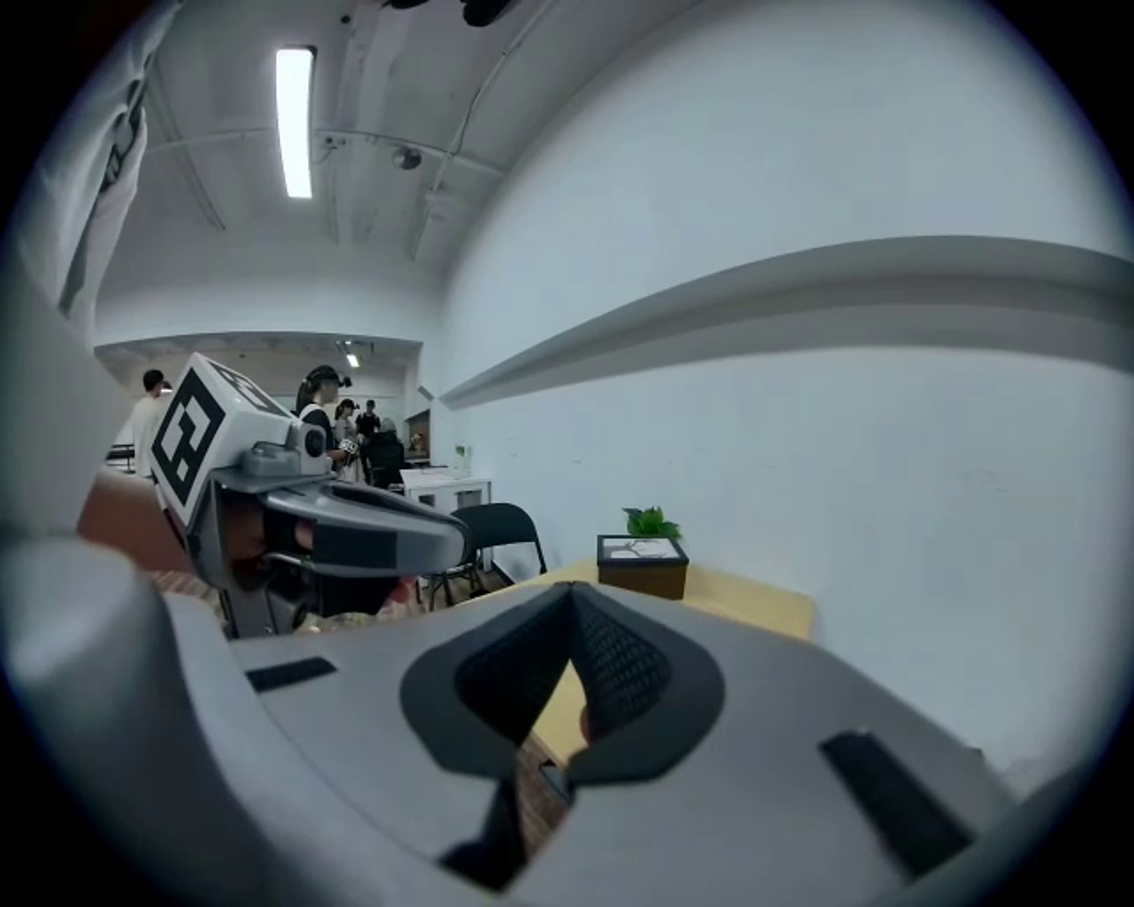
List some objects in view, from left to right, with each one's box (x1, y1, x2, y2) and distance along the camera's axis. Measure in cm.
1. black folding chair: [429, 503, 548, 609]; 113.5 cm
2. brown box: [597, 535, 689, 601]; 55.5 cm
3. green potted plant: [597, 507, 689, 601]; 55.4 cm

